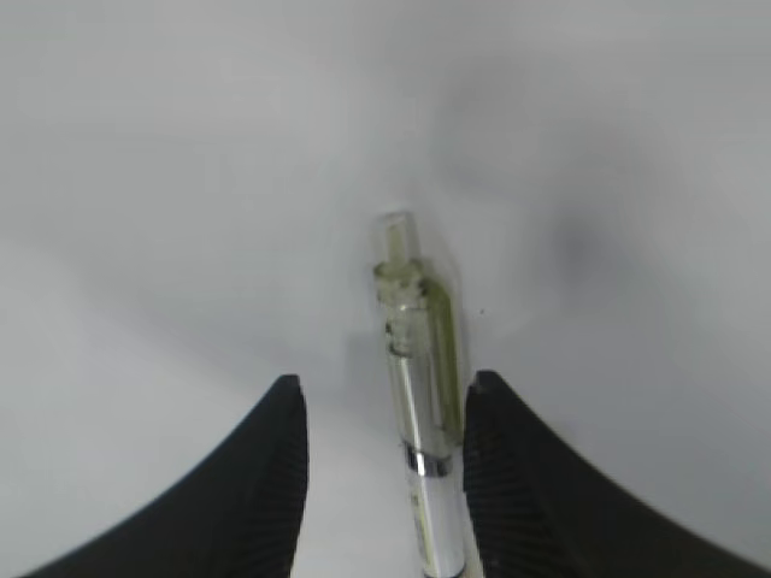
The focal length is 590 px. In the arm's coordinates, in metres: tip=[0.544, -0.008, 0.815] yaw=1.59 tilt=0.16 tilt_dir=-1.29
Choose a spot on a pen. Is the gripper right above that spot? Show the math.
Pen: pixel (422, 434)
Where the gripper would land: (390, 355)
Gap right in the picture ≈ 0.008 m
Gap up in the picture ≈ -0.019 m
Picture right, in the arm's axes = (cos(yaw), sin(yaw)) = (cos(1.59), sin(1.59)) = (-0.019, 1.000)
Picture up, in the arm's axes = (-sin(yaw), cos(yaw)) = (-1.000, -0.019)
Move = gap right * picture right + gap up * picture up = 0.008 * (-0.019, 1.000) + (-0.019) * (-1.000, -0.019) = (0.019, 0.008) m
Goal = tip + move = (0.544, -0.008) + (0.019, 0.008) = (0.563, 0.000) m
Distance to move = sqrt(0.019^2 + 0.008^2) = 0.021 m
Lined up (within 0.02 m)? 0.021 >= 0.02, so no
